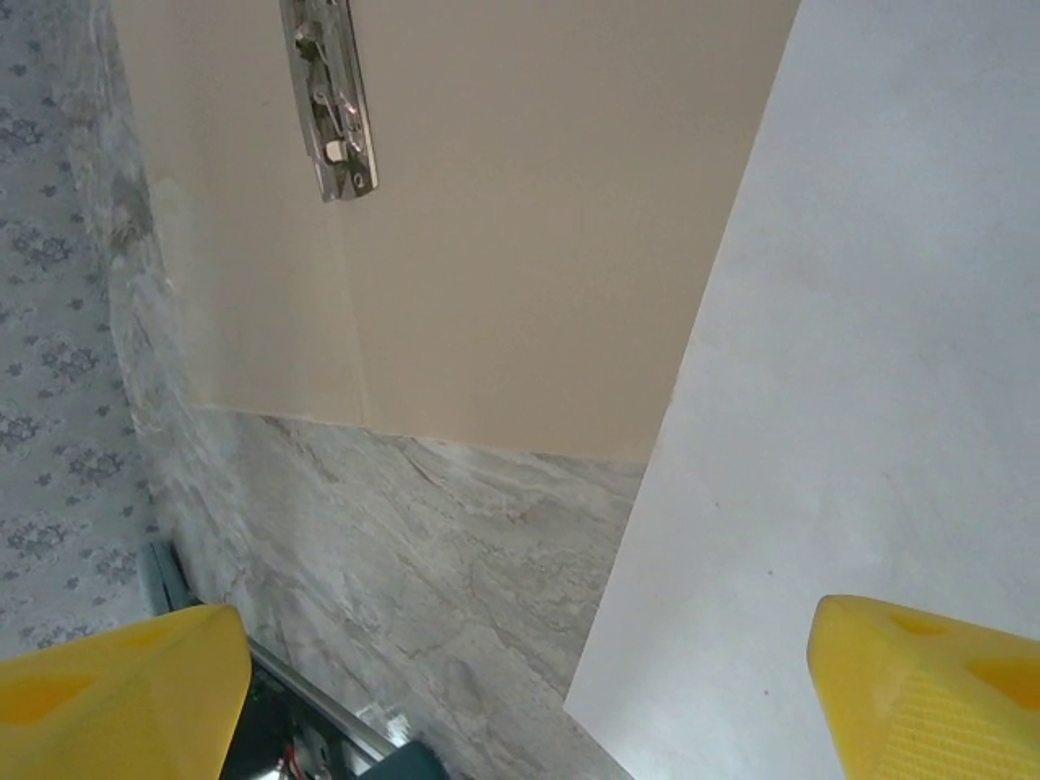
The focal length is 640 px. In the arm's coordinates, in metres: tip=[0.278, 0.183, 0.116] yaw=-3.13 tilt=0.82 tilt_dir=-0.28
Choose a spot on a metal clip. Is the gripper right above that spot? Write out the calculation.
Metal clip: pixel (319, 31)
Going straight down, the gripper lands at: (807, 461)
Gap right in the image ~ -0.209 m
Gap up in the image ~ 0.146 m
Image right, in the arm's axes = (cos(yaw), sin(yaw)) = (cos(-3.13), sin(-3.13)) = (-1.000, -0.012)
Image up, in the arm's axes = (-sin(yaw), cos(yaw)) = (0.012, -1.000)
Move = gap right * image right + gap up * image up = -0.209 * (-1.000, -0.012) + 0.146 * (0.012, -1.000) = (0.211, -0.143) m
Target = tip + move = (0.278, 0.183) + (0.211, -0.143) = (0.489, 0.040) m
Length of the move = sqrt(0.211**2 + (-0.143)**2) = 0.255 m
Lined up (within 0.02 m)? 0.255 >= 0.02, so no
